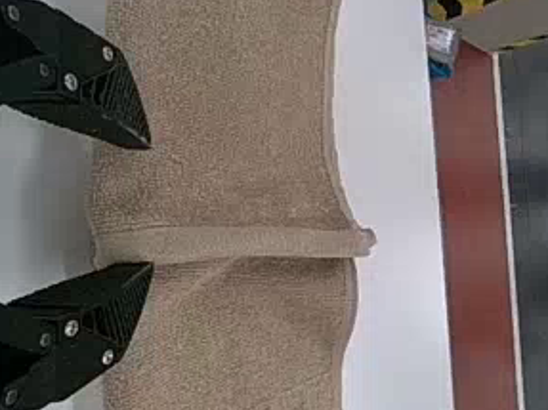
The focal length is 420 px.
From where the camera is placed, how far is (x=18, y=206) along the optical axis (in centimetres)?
21.3

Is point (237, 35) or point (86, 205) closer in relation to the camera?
point (86, 205)

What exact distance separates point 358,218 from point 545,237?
351.6 cm

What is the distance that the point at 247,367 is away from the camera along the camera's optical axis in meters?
0.271

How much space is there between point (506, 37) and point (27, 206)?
2.731 metres

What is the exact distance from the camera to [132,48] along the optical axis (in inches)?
9.41

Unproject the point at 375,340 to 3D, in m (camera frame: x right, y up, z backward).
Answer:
(0.089, -0.119, -0.358)

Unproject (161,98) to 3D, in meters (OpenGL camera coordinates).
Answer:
(-0.066, 0.063, -0.246)

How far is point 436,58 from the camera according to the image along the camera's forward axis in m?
1.927

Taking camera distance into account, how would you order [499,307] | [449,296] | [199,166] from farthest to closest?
[499,307], [449,296], [199,166]

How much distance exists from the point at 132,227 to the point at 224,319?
0.276 feet

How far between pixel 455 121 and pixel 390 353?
7.084ft

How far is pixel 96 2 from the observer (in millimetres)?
239

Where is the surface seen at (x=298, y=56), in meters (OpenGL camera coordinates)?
(0.019, 0.111, -0.308)

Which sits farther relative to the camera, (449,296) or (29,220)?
(449,296)

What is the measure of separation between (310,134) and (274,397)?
7.38 inches

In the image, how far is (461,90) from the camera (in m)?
2.310

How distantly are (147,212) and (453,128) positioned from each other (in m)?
2.289

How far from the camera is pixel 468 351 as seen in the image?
7.146ft

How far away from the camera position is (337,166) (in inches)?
12.73

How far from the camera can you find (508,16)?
2.049m

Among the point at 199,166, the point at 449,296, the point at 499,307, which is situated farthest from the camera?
the point at 499,307

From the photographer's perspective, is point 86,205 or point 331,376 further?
point 331,376
